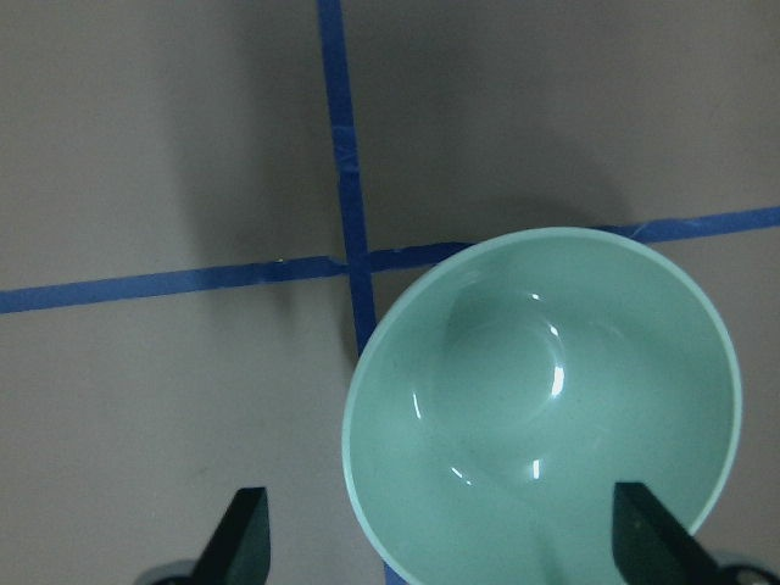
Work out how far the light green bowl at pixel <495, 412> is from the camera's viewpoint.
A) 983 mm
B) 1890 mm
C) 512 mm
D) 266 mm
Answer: D
